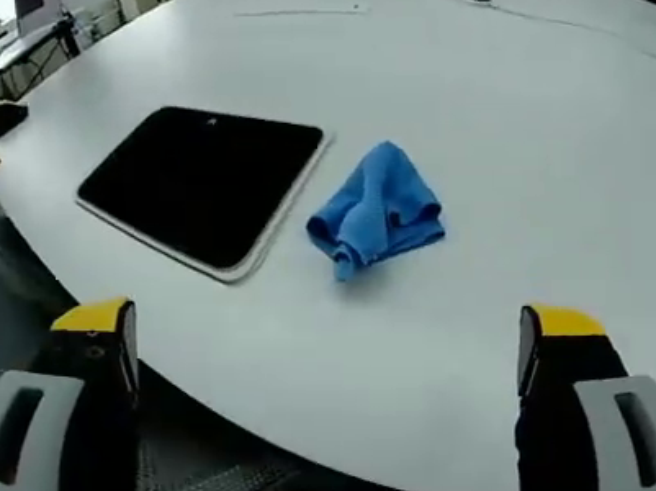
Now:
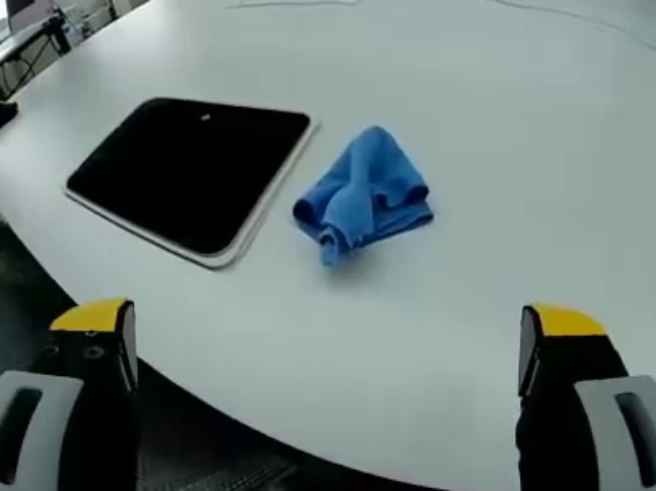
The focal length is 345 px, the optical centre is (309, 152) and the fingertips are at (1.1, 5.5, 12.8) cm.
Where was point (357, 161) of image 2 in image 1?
[369, 178]
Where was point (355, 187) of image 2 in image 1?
[369, 204]
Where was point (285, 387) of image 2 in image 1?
[295, 398]
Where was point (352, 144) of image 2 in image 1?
[365, 160]
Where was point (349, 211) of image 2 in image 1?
[363, 229]
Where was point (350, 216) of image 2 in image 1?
[364, 234]
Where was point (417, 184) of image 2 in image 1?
[430, 201]
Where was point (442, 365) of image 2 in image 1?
[448, 378]
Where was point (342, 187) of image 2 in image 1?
[356, 204]
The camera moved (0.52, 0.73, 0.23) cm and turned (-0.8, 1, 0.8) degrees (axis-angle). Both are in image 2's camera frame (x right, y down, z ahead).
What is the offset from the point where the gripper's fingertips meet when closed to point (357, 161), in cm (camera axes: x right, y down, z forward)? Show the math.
In image 1: (369, 178)
Lens distortion: small
With the camera's turn undone = (369, 178) rotated by (0.8, -1, -0.8) degrees = (363, 172)
Shift in y = 172 − 161 = 11 px
Pixels from centre = 172 − 152 = 20 px
Depth = (focal length × move down − pixels from centre × move ahead) ÷ shift = (345 × 0.73 − 20 × 0.23) ÷ 11 = (251.85 − 4.6) ÷ 11 = 247.25 ÷ 11 = 22.5 cm
Right of the camera = (x − centre x) × depth ÷ focal length = (357 − 309) × 22.5 ÷ 345 = 3.1 cm
Down from the camera = (y − centre y) × depth ÷ focal length = (161 − 152) × 22.5 ÷ 345 = 0.6 cm
From the fingertips = (right, down, depth) − fingertips = (3.1, 0.6, 22.5) − (1.1, 5.5, 12.8) = (2.0, -4.9, 9.7) cm
Between the fingers? no
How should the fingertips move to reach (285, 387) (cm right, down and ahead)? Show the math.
In image 1: (295, 398)
Lens distortion: too large to triangulate
Estimated depth ≈ 14.5 cm
Right of the camera ≈ -1.2 cm
Down from the camera ≈ 11.9 cm
From the fingertips = (right, down, depth) − fingertips = (-1.2, 11.9, 14.5) − (1.1, 5.5, 12.8) = (-2.3, 6.4, 1.7) cm
Between the fingers? no
